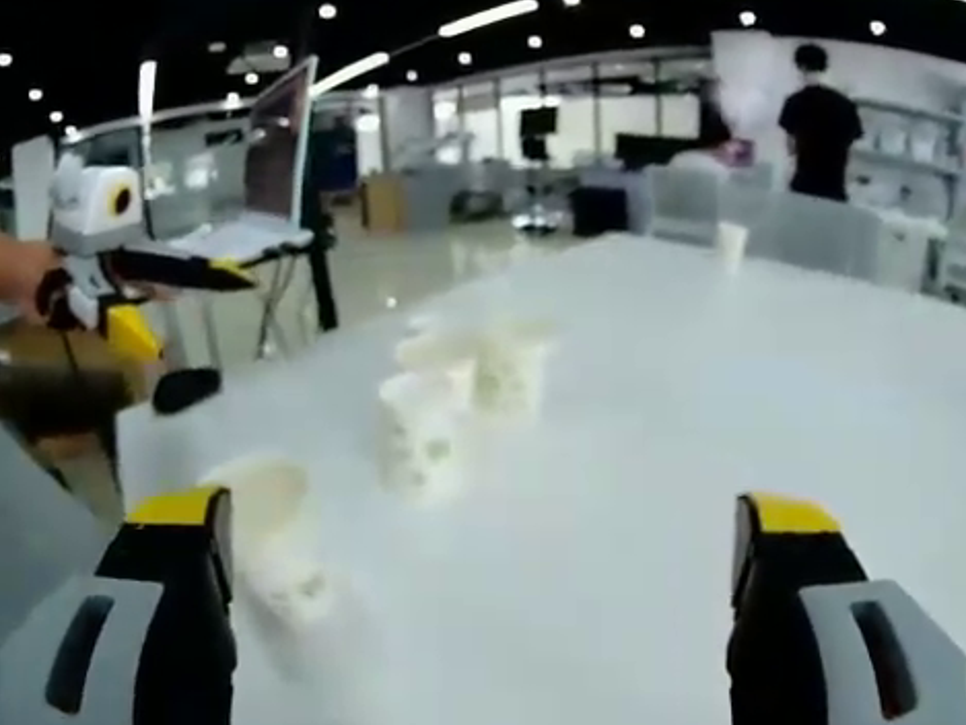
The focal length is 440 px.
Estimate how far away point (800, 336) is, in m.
0.507
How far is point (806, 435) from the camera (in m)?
0.316
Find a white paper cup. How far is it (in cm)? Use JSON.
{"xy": [423, 421], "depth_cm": 28.7}
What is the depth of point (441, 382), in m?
0.317
